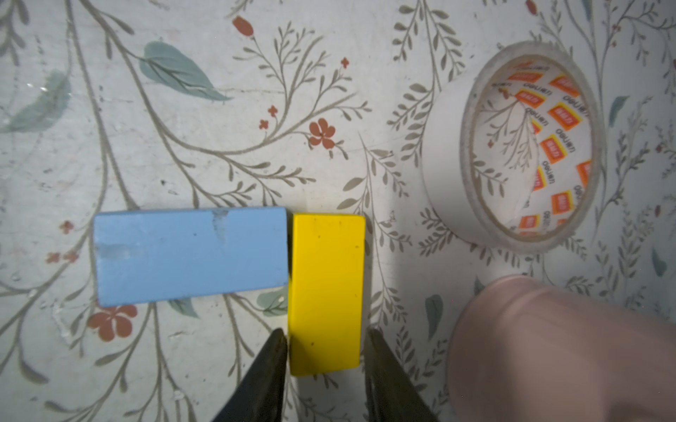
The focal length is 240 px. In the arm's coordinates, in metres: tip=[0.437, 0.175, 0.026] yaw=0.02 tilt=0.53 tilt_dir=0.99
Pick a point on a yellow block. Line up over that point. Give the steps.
Yellow block: at (328, 292)
Spot straight below the gripper: (328, 340)
Error right in the picture ≈ -0.001 m
Error up in the picture ≈ 0.019 m
Picture right, in the arm's axes = (cos(yaw), sin(yaw)) = (cos(0.02), sin(0.02)) = (1.000, 0.020)
Picture up, in the arm's axes = (-sin(yaw), cos(yaw)) = (-0.020, 1.000)
Move = error right · picture right + error up · picture up = -0.001 · (1.000, 0.020) + 0.019 · (-0.020, 1.000) = (-0.001, 0.019) m
Goal = tip + move = (0.437, 0.175) + (-0.001, 0.019) = (0.436, 0.194) m
Distance to move = √((-0.001)² + 0.019²) = 0.019 m
Already lined up (within 0.02 m)? 0.019 < 0.02, so yes
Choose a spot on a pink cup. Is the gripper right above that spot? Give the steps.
Pink cup: at (549, 347)
Spot straight below the gripper: (328, 340)
Error right in the picture ≈ 0.087 m
Error up in the picture ≈ -0.003 m
Picture right, in the arm's axes = (cos(yaw), sin(yaw)) = (cos(0.02), sin(0.02)) = (1.000, 0.020)
Picture up, in the arm's axes = (-sin(yaw), cos(yaw)) = (-0.020, 1.000)
Move = error right · picture right + error up · picture up = 0.087 · (1.000, 0.020) + (-0.003) · (-0.020, 1.000) = (0.087, -0.001) m
Goal = tip + move = (0.437, 0.175) + (0.087, -0.001) = (0.524, 0.174) m
Distance to move = √(0.087² + (-0.001)²) = 0.087 m
Lined up (within 0.02 m)? 0.087 ≥ 0.02, so no
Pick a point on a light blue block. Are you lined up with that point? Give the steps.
Light blue block: at (191, 255)
Spot straight below the gripper: (328, 340)
Error right in the picture ≈ -0.049 m
Error up in the picture ≈ 0.036 m
Picture right, in the arm's axes = (cos(yaw), sin(yaw)) = (cos(0.02), sin(0.02)) = (1.000, 0.020)
Picture up, in the arm's axes = (-sin(yaw), cos(yaw)) = (-0.020, 1.000)
Move = error right · picture right + error up · picture up = -0.049 · (1.000, 0.020) + 0.036 · (-0.020, 1.000) = (-0.050, 0.035) m
Goal = tip + move = (0.437, 0.175) + (-0.050, 0.035) = (0.387, 0.210) m
Distance to move = √((-0.050)² + 0.035²) = 0.061 m
Lined up (within 0.02 m)? 0.061 ≥ 0.02, so no
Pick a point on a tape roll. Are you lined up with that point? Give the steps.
Tape roll: at (512, 145)
Spot straight below the gripper: (328, 340)
Error right in the picture ≈ 0.117 m
Error up in the picture ≈ 0.084 m
Picture right, in the arm's axes = (cos(yaw), sin(yaw)) = (cos(0.02), sin(0.02)) = (1.000, 0.020)
Picture up, in the arm's axes = (-sin(yaw), cos(yaw)) = (-0.020, 1.000)
Move = error right · picture right + error up · picture up = 0.117 · (1.000, 0.020) + 0.084 · (-0.020, 1.000) = (0.115, 0.086) m
Goal = tip + move = (0.437, 0.175) + (0.115, 0.086) = (0.552, 0.261) m
Distance to move = √(0.115² + 0.086²) = 0.144 m
Lined up (within 0.02 m)? 0.144 ≥ 0.02, so no
